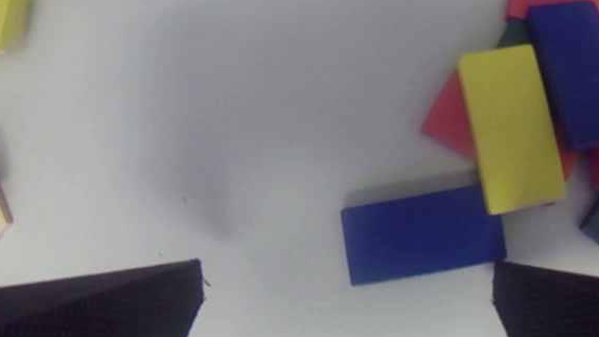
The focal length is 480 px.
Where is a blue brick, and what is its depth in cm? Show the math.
Pixel: (423, 230)
Opposite edges: (345, 248), (501, 219)
Apparent size = √((501 - 345)² + (248 - 219)²) = 159 px
Real size ≈ 4.2 cm
Depth = focal length × real size / apparent size = 480 × 4.2 / 159 = 12.7 cm
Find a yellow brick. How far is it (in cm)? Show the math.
Pixel: (510, 128)
Opposite edges: (495, 49), (528, 206)
Apparent size = √((528 - 495)² + (206 - 49)²) = 160 px
Real size ≈ 4.2 cm
Depth = focal length × real size / apparent size = 480 × 4.2 / 160 = 12.6 cm
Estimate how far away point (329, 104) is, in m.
0.14
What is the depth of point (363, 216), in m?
0.12
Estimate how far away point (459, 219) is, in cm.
12.2
